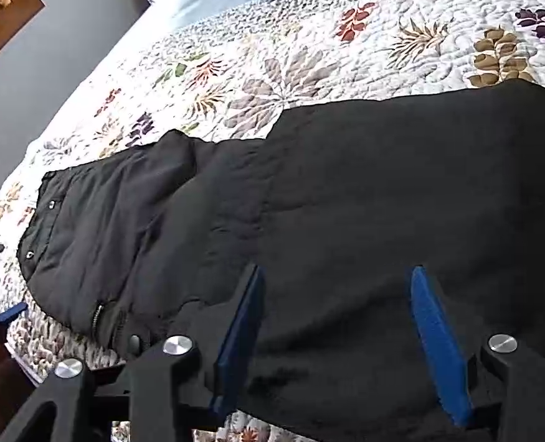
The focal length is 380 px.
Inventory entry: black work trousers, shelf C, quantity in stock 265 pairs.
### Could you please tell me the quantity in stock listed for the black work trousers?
265 pairs

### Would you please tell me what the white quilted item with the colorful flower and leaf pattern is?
It is a quilted floral bedcover or similar fabric covering.

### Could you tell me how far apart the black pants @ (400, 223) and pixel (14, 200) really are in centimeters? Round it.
approx. 87 cm

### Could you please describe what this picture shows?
A dark garment, which looks like a pair of black pants, lies spread on a quilted floral bedcover, with black and blue gripper fingers reaching in from the bottom of the frame.

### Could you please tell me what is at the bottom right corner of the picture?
A black and blue gripper finger

